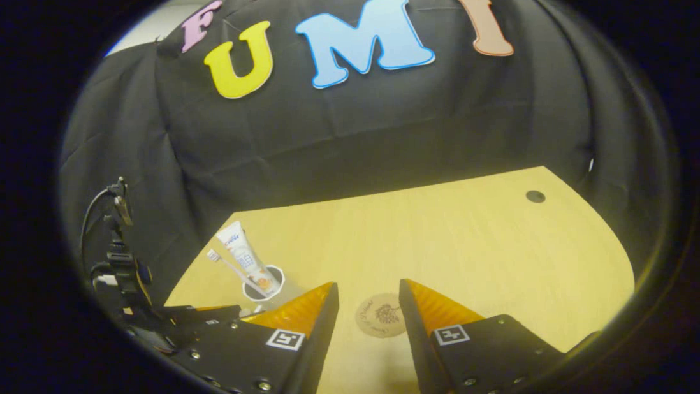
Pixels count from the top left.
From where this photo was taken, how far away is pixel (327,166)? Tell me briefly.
The distance from the camera to pixel (327,166) is 65.2 cm.
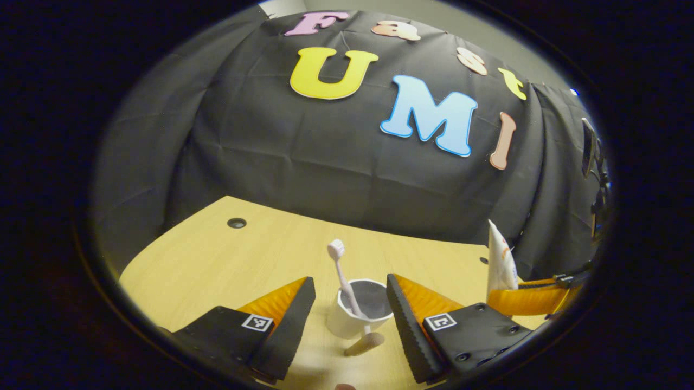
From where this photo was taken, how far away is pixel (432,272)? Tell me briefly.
The distance from the camera to pixel (432,272) is 38.4 cm.
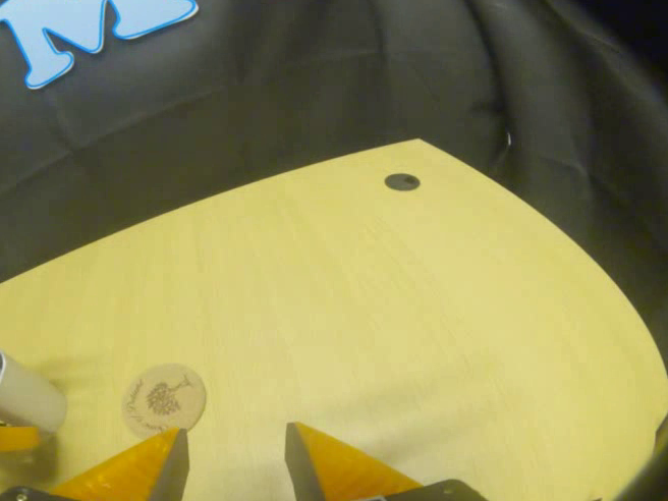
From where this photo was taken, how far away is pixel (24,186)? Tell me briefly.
The distance from the camera to pixel (24,186) is 42.4 cm.
